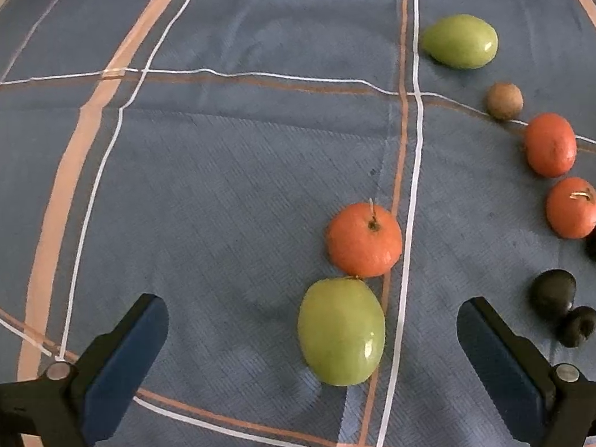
depth at the brown fruit located at (503, 98): 186 mm
the orange located at (365, 234) est. width: 35 mm
distance from the brown fruit located at (503, 98) to the green fruit located at (339, 319): 163 mm
